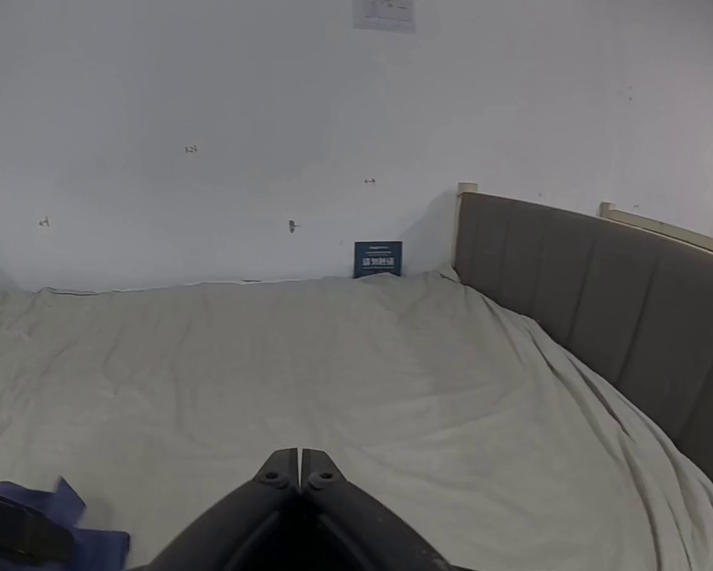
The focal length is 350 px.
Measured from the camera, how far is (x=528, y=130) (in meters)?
1.26

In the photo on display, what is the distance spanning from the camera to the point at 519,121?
1.24 m

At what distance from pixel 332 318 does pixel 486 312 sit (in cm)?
39.0

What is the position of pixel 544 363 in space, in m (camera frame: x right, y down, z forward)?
(0.370, 0.145, 0.623)

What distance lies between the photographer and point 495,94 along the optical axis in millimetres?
1190

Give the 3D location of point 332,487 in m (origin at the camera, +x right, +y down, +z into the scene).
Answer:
(-0.005, 0.052, 0.081)

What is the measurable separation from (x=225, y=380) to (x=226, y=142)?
0.84 metres

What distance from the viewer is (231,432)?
0.46 meters

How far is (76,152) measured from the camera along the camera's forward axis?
93.8 centimetres

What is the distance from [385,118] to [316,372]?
0.92m

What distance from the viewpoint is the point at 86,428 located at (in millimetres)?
401

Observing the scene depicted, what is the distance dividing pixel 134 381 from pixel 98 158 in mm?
918

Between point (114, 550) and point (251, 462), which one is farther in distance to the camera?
point (251, 462)

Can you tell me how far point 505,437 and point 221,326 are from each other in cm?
64.8

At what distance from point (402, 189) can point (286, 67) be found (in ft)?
1.92

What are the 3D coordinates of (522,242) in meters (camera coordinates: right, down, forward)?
(0.420, -0.108, 0.833)

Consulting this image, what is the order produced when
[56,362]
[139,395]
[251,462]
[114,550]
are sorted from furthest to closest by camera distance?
[56,362]
[139,395]
[251,462]
[114,550]

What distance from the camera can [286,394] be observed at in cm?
55.4

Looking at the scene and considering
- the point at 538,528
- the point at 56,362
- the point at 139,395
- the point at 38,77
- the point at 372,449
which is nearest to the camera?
the point at 538,528

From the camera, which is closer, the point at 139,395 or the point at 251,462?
the point at 251,462

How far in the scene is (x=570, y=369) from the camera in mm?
580

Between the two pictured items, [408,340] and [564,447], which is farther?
[408,340]

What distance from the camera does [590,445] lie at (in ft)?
1.40
